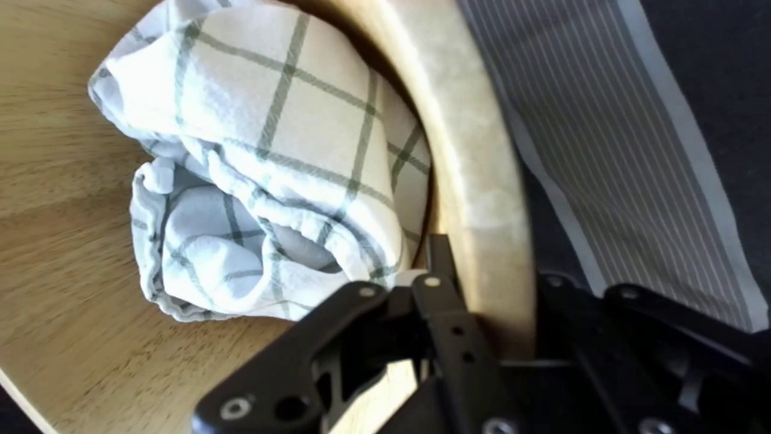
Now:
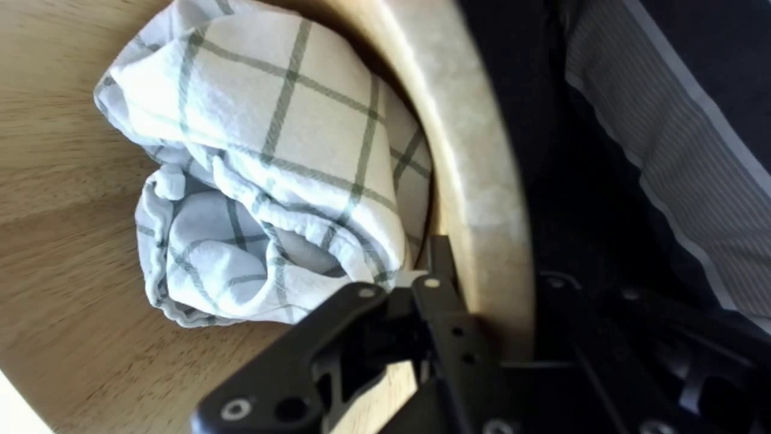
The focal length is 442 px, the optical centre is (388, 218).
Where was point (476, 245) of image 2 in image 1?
moved
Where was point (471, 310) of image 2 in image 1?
moved
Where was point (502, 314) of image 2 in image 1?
moved
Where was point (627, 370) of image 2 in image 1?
on the gripper
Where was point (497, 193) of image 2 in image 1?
moved
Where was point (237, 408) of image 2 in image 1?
on the gripper
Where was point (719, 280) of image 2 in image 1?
hidden
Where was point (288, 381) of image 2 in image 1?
on the gripper
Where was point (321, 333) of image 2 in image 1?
on the gripper
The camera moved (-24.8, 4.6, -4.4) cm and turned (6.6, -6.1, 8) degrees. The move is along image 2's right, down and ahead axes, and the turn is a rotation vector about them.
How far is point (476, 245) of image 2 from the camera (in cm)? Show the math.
Same point in image 1: it moved, so can't triangulate
Depth ≈ 11.9 cm
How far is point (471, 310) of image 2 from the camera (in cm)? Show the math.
Same point in image 1: it moved, so can't triangulate
Depth ≈ 12.5 cm
